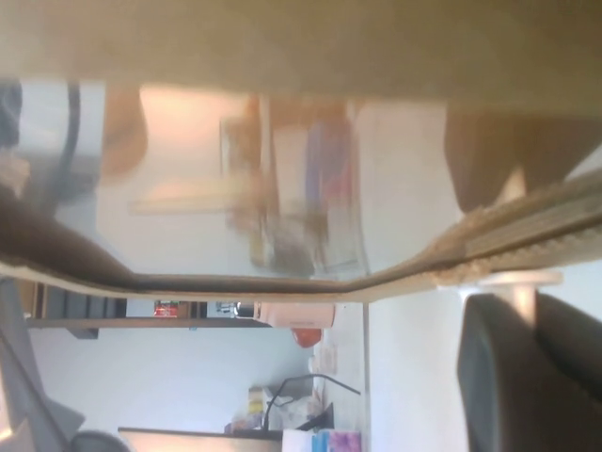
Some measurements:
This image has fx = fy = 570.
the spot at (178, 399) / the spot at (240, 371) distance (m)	0.325
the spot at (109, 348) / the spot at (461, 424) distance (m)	2.504
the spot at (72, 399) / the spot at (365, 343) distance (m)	2.253
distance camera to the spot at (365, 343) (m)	0.931
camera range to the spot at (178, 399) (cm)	278.0
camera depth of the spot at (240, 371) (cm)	282.1
